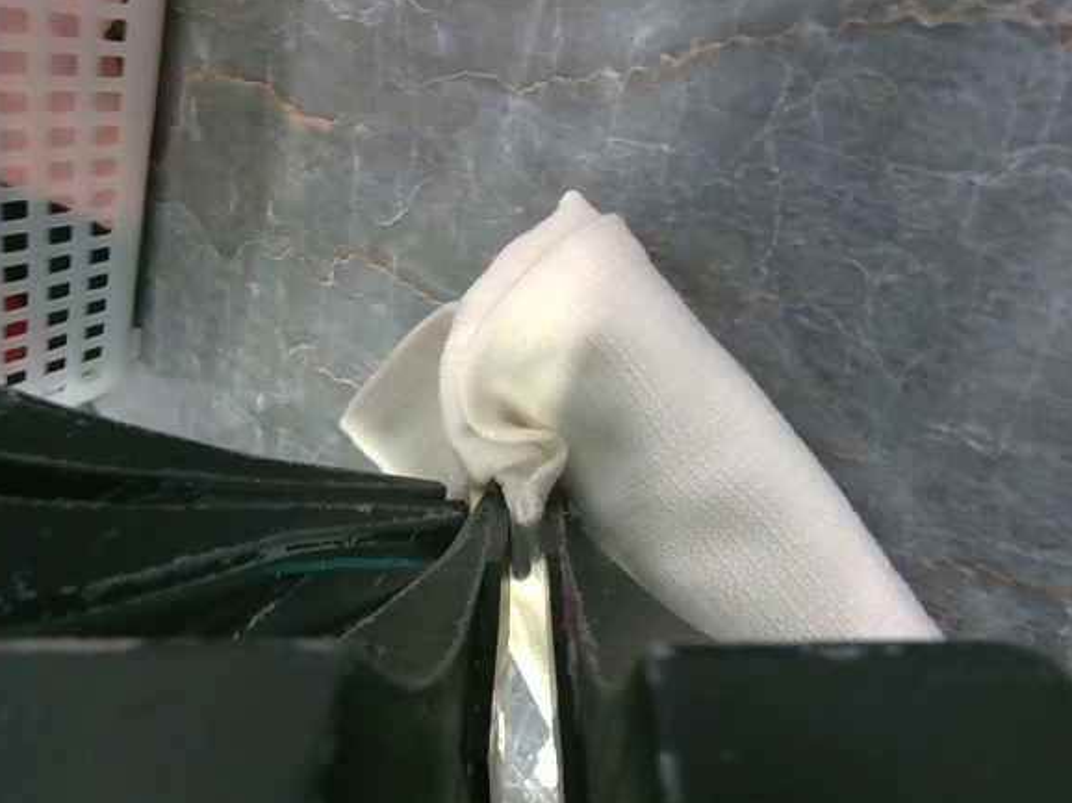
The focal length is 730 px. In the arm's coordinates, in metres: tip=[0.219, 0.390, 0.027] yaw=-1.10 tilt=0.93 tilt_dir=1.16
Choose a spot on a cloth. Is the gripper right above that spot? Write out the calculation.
Cloth: at (572, 371)
Spot straight below the gripper: (528, 511)
Offset right in the picture ≈ 0.022 m
Offset up in the picture ≈ 0.032 m
Picture right, in the arm's axes = (cos(yaw), sin(yaw)) = (cos(-1.10), sin(-1.10)) = (0.454, -0.891)
Picture up, in the arm's axes = (-sin(yaw), cos(yaw)) = (0.891, 0.454)
Move = offset right × picture right + offset up × picture up = 0.022 × (0.454, -0.891) + 0.032 × (0.891, 0.454) = (0.039, -0.005) m
New position = tip + move = (0.219, 0.390) + (0.039, -0.005) = (0.258, 0.385) m
Length of the move = √(0.039² + (-0.005)²) = 0.039 m
Lined up (within 0.02 m)? 0.039 ≥ 0.02, so no
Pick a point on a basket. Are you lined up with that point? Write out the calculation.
Basket: at (52, 45)
Spot straight below the gripper: (528, 511)
Offset right in the picture ≈ -0.139 m
Offset up in the picture ≈ 0.108 m
Picture right, in the arm's axes = (cos(yaw), sin(yaw)) = (cos(-1.10), sin(-1.10)) = (0.454, -0.891)
Picture up, in the arm's axes = (-sin(yaw), cos(yaw)) = (0.891, 0.454)
Move = offset right × picture right + offset up × picture up = -0.139 × (0.454, -0.891) + 0.108 × (0.891, 0.454) = (0.033, 0.173) m
New position = tip + move = (0.219, 0.390) + (0.033, 0.173) = (0.252, 0.563) m
Length of the move = √(0.033² + 0.173²) = 0.176 m
Lined up (within 0.02 m)? 0.176 ≥ 0.02, so no
